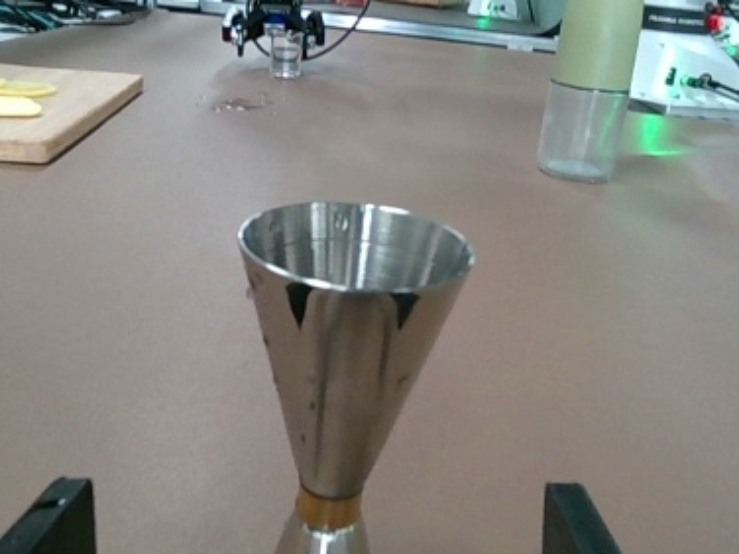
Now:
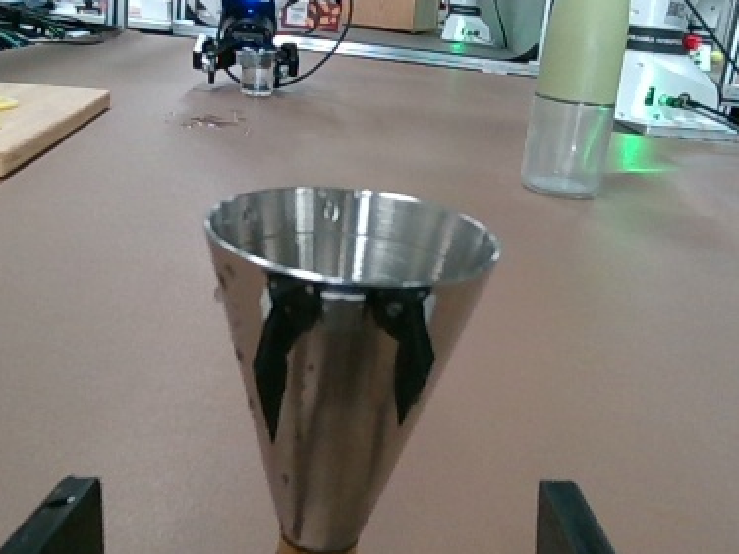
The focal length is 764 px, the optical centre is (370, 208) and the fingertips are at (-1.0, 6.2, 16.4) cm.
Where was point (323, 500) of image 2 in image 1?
[333, 456]
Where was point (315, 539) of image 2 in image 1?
[326, 487]
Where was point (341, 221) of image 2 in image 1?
[348, 229]
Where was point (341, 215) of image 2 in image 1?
[349, 225]
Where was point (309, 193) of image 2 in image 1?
[323, 207]
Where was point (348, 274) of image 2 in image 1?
[354, 275]
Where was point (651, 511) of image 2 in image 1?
[647, 484]
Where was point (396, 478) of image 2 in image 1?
[397, 443]
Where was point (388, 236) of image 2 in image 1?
[387, 243]
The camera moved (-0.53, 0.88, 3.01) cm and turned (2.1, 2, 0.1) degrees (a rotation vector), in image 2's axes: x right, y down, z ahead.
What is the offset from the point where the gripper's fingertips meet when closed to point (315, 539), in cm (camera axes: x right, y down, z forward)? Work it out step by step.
Same point in image 1: (326, 487)
Lens distortion: small
Without the rotation = (326, 487) rotated by (-2.1, -2, -0.1) degrees = (299, 520)
Disparity in y = 520 - 539 = -19 px
Pixels from centre = 520 - 208 = 312 px
Depth = (focal length * move down - pixels from centre * move ahead) / disparity = (764 * 0.88 - 312 * 3.01) / (-19) = (672.32 - 939.12) / (-19) = -266.8 / (-19) = 14.0 cm
Right of the camera = (x - centre x) * depth / focal length = (315 - 370) * 14.0 / 764 = -1.0 cm
Down from the camera = (y - centre y) * depth / focal length = (539 - 208) * 14.0 / 764 = 6.1 cm
Offset = (right, down, depth) - fingertips = (-1.0, 6.1, 14.0) - (-1.0, 6.2, 16.4) = (0.0, -0.1, -2.4) cm
If I closed now, would that point be between the fingertips? yes
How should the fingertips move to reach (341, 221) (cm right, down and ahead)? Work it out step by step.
Same point in image 1: (348, 229)
Lens distortion: small
Without the rotation = (348, 229) rotated by (-2.1, -2, -0.1) degrees = (321, 257)
Disparity in y = 257 - 221 = 36 px
Pixels from centre = 257 - 208 = 49 px
Depth = (focal length * move down - pixels from centre * move ahead) / disparity = (764 * 0.88 - 49 * 3.01) / 36 = (672.32 - 147.49) / 36 = 524.83 / 36 = 14.6 cm
Right of the camera = (x - centre x) * depth / focal length = (341 - 370) * 14.6 / 764 = -0.6 cm
Down from the camera = (y - centre y) * depth / focal length = (221 - 208) * 14.6 / 764 = 0.2 cm
Offset = (right, down, depth) - fingertips = (-0.6, 0.2, 14.6) - (-1.0, 6.2, 16.4) = (0.4, -6.0, -1.8) cm
If I closed now, would that point be between the fingertips? no
